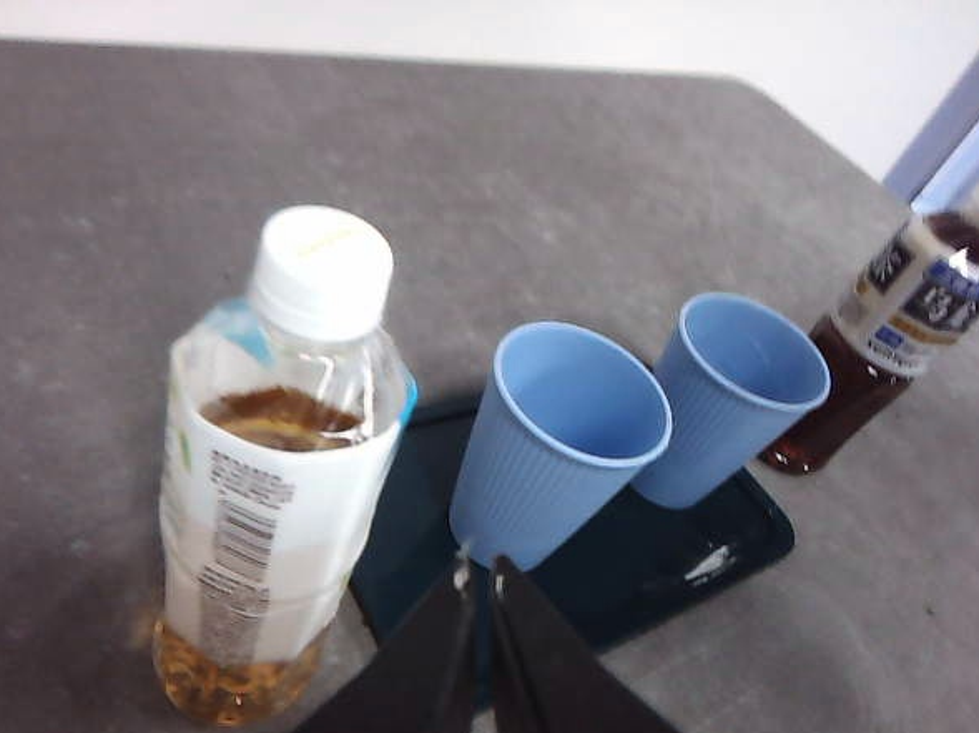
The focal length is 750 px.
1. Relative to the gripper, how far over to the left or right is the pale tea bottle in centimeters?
left: 5.0
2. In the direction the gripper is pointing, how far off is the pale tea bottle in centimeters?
6.0
